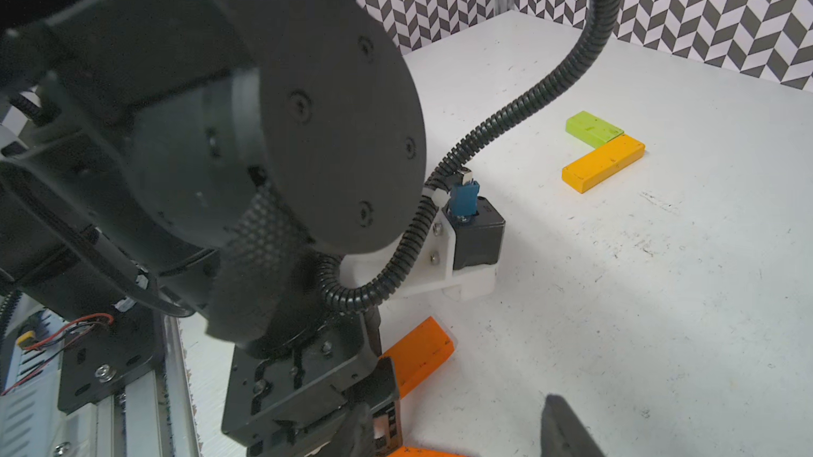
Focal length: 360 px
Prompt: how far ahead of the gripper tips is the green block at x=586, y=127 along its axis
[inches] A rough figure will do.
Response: Approximately 14 inches.

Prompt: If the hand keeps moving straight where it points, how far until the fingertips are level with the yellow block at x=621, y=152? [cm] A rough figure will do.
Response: 31 centimetres along the approach axis.

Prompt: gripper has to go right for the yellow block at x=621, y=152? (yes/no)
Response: Yes

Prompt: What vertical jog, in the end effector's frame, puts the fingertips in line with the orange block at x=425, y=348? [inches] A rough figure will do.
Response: You'd move 4 inches down.

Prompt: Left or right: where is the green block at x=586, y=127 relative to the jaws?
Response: right

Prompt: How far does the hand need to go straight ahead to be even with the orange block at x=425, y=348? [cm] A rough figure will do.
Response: 13 centimetres from the fingertips.

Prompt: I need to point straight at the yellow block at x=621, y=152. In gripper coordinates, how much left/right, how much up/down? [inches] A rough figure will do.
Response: Move 8 inches right and 1 inch down.

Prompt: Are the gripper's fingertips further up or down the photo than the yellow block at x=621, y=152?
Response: The gripper's fingertips are further down in the photo.

